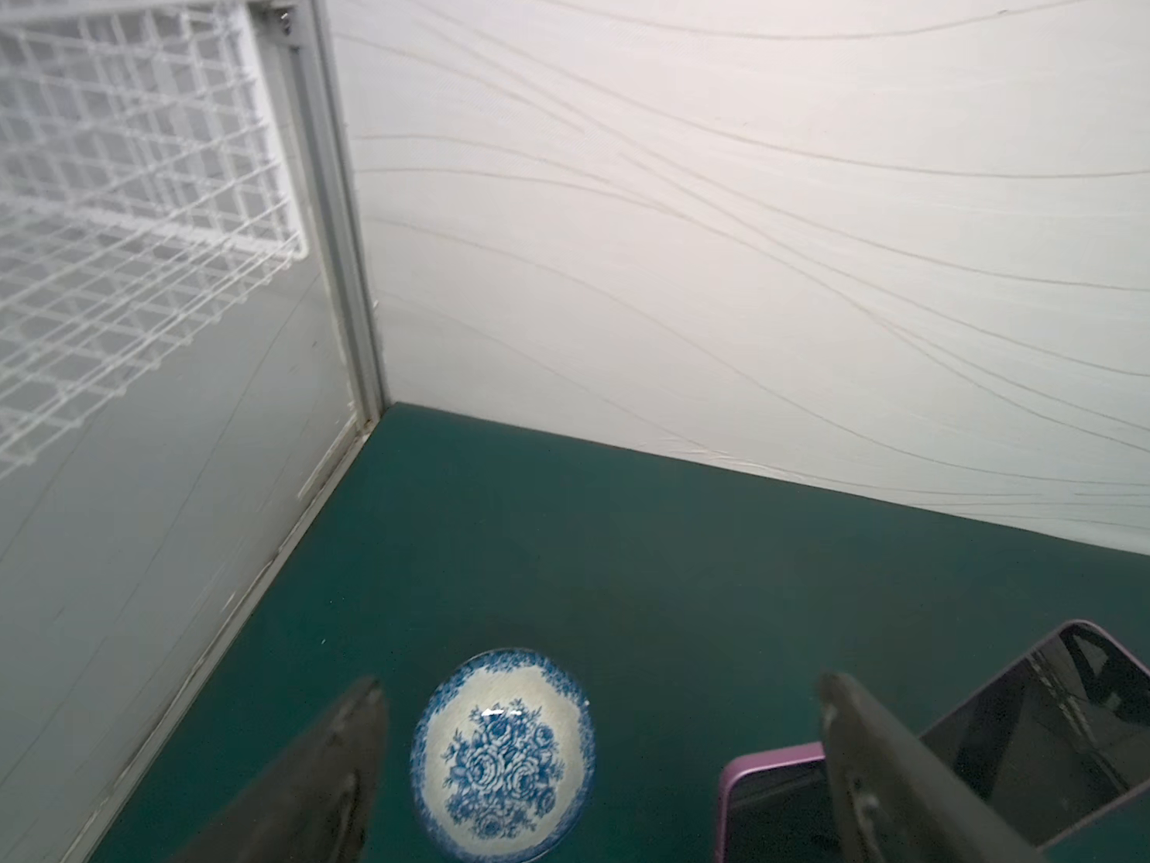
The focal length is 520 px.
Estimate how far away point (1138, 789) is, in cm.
27.8
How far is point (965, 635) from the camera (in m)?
0.492
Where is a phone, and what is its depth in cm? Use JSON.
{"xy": [1076, 730], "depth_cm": 29.9}
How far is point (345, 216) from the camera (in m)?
0.460
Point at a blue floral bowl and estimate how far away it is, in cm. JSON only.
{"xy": [503, 736], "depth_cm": 37.5}
